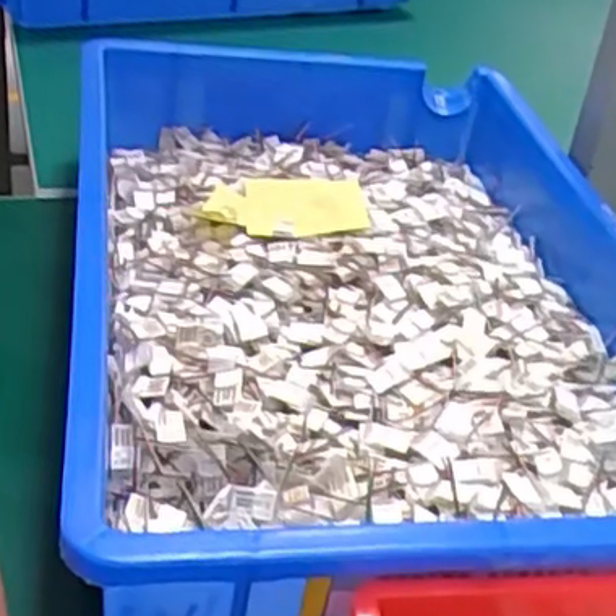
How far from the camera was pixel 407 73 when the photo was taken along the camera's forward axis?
26.63 inches

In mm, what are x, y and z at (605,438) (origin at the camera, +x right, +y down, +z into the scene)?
(134, 59, 445)

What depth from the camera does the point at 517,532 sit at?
33.1 centimetres

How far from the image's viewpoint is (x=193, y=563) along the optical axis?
0.309 m

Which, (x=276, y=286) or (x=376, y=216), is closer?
(x=276, y=286)

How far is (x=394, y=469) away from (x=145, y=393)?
0.110 metres

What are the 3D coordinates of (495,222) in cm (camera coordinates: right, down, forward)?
(11.7, -5.3, 61.4)

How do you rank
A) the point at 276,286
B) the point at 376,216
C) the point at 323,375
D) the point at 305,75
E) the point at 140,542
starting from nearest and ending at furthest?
the point at 140,542
the point at 323,375
the point at 276,286
the point at 376,216
the point at 305,75

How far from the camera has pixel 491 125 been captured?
647 mm

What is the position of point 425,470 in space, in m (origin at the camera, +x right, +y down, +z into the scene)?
(0.049, 0.068, 0.413)

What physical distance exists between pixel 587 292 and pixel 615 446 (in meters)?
0.132

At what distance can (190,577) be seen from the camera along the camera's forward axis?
1.023 ft

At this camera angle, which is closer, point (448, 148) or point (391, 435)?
point (391, 435)

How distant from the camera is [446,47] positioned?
102.3cm

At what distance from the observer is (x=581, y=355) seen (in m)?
0.497

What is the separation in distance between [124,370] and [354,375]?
110mm

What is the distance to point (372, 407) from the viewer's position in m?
0.451

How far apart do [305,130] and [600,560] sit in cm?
42.8

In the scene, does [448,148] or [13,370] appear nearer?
[13,370]

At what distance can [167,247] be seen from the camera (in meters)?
0.534

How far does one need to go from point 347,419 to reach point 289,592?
121 mm

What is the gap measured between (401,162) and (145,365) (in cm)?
30.5

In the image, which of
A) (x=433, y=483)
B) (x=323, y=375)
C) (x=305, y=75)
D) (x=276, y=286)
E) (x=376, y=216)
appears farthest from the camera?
(x=305, y=75)
